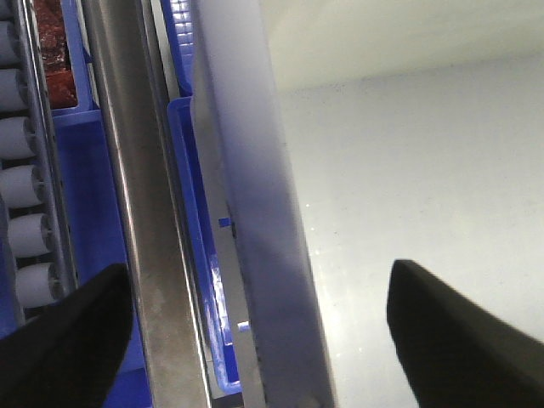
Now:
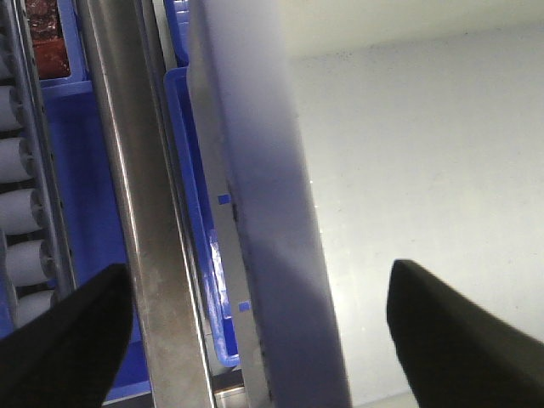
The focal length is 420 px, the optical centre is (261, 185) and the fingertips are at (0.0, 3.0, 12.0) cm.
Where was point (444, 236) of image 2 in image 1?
[437, 257]
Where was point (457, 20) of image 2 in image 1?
[442, 55]
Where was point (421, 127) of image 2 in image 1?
[411, 153]
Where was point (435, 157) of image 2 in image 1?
[426, 182]
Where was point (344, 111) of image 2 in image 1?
[338, 139]
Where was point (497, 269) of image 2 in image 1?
[489, 290]
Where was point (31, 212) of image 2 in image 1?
[40, 236]
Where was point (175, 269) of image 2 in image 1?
[177, 289]
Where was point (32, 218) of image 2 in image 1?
[42, 241]
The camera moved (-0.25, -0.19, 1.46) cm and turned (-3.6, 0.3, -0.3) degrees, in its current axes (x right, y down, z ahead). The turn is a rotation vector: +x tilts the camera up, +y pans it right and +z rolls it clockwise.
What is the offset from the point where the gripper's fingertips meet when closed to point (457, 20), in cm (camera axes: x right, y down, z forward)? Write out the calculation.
Same point in image 1: (442, 55)
Lens distortion: small
Without the rotation = (442, 55) rotated by (3.6, -0.3, 0.3) degrees = (444, 27)
Disparity in x = 444 − 457 = -13 px
Pixels from centre = 444 − 261 = 183 px
Depth = (focal length × move right − pixels from centre × move ahead) ÷ disparity = (420 × (-0.25) − 183 × 1.46) ÷ (-13) = (-105 − 267.18) ÷ (-13) = -372.18 ÷ (-13) = 28.6 cm
Right of the camera ≈ 13.2 cm
Down from the camera ≈ -11.1 cm
From the fingertips = (right, down, depth) − fingertips = (13.2, -11.1, 28.6) − (0.0, 3.0, 12.0) = (13.2, -14.1, 16.6) cm
Is that point where the fingertips would close? no
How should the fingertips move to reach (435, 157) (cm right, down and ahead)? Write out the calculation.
Same point in image 1: (426, 182)
Lens distortion: small
Without the rotation = (426, 182) rotated by (3.6, -0.3, 0.3) degrees = (424, 156)
Disparity in x = 424 − 435 = -11 px
Pixels from centre = 424 − 261 = 163 px
Depth = (focal length × move right − pixels from centre × move ahead) ÷ disparity = (420 × (-0.25) − 163 × 1.46) ÷ (-11) = (-105 − 237.98) ÷ (-11) = -342.98 ÷ (-11) = 31.2 cm
Right of the camera = (x − centre x) × depth ÷ focal length = (435 − 261) × 31.2 ÷ 420 = 12.9 cm
Down from the camera = (y − centre y) × depth ÷ focal length = (157 − 185) × 31.2 ÷ 420 = -2.1 cm
From the fingertips = (right, down, depth) − fingertips = (12.9, -2.1, 31.2) − (0.0, 3.0, 12.0) = (12.9, -5.1, 19.2) cm
Is that point where the fingertips would close? no
